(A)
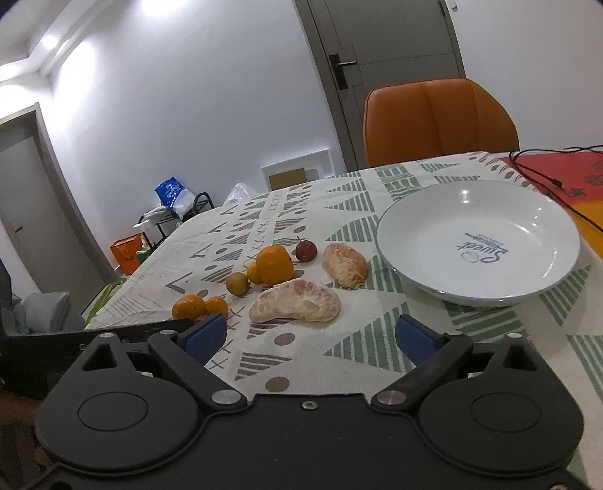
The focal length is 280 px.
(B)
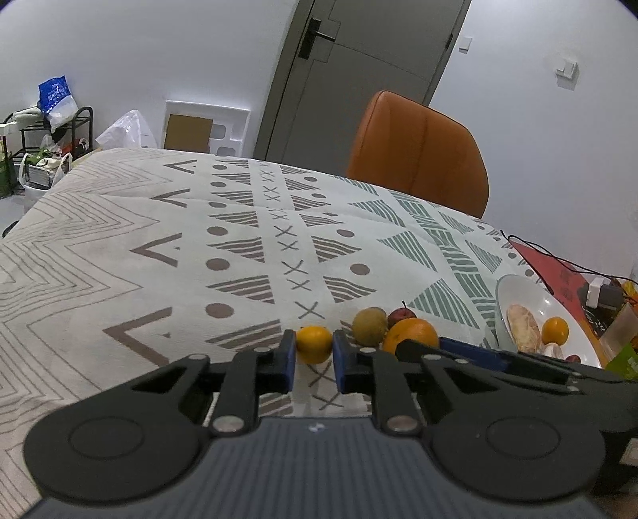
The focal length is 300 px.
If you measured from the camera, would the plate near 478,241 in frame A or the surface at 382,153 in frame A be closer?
The plate near 478,241 in frame A.
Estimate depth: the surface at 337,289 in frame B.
Approximately 24.0 cm.
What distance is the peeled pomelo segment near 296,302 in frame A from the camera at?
Approximately 25.5 cm.
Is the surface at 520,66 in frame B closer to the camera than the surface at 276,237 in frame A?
Nope.
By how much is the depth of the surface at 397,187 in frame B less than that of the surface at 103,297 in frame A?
137.8 cm.
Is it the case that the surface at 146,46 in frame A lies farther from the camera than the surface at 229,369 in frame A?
Yep.
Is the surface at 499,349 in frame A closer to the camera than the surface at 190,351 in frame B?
Yep.
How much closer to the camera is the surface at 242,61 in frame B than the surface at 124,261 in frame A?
107.0 cm.
